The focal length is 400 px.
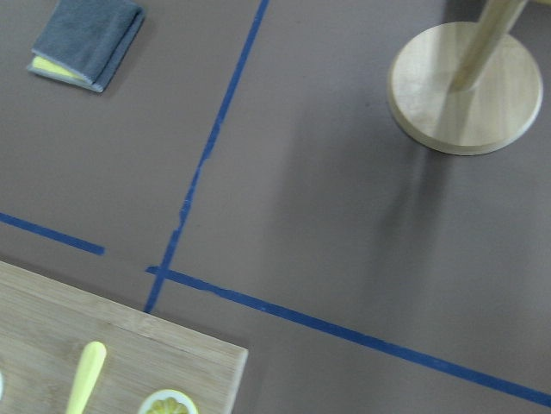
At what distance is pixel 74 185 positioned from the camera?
0.459 metres

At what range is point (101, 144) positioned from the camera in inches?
18.41

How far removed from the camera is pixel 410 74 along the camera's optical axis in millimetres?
421

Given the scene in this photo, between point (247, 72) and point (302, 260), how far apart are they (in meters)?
0.228

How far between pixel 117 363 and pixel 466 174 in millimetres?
386

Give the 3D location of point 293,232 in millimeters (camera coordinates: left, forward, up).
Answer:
(-17, 405, -27)

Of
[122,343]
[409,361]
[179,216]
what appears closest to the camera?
[409,361]

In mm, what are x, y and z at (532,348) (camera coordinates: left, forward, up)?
(-223, 345, -124)

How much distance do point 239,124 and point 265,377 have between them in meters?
0.264

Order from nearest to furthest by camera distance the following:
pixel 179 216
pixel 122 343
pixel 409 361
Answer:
pixel 409 361 < pixel 122 343 < pixel 179 216

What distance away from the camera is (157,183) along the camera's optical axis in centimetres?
44.3

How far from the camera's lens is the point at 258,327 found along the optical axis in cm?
38.6

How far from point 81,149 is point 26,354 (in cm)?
22.8

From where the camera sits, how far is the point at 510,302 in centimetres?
35.8

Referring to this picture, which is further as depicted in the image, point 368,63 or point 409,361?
point 368,63

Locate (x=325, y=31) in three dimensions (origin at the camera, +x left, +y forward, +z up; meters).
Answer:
(-0.057, 0.463, 0.202)

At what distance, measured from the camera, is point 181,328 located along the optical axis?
0.383 meters

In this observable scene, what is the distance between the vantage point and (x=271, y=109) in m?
0.447

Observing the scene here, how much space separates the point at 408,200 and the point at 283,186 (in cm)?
12.7

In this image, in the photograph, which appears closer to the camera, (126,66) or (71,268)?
(71,268)

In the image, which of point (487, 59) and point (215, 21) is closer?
point (487, 59)

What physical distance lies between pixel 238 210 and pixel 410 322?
7.90 inches

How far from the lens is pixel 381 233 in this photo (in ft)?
1.285
